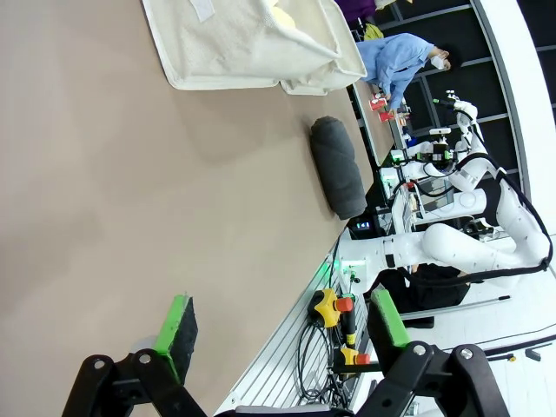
Taking depth into account, what's the distance between the grey towel at pixel x=339, y=164 and pixel x=540, y=293 (mm)? Tell me briefly.
approx 3661 mm
For the log: distance between pixel x=71, y=48 and pixel x=318, y=159 (mm)? Tell me briefly.
494 mm
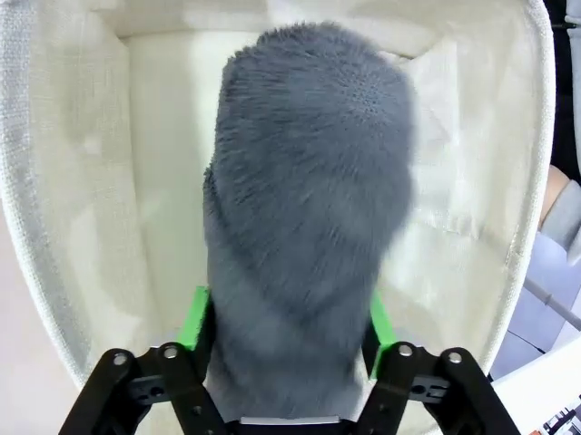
Taking depth into account, what's the distance between the grey towel at pixel x=309, y=207 and pixel x=441, y=175 (mm)? Tell me briefly.
approx 138 mm
For the log: distance between pixel x=212, y=348 and pixel x=526, y=342 (mm)? Tell me briefly.
1862 mm
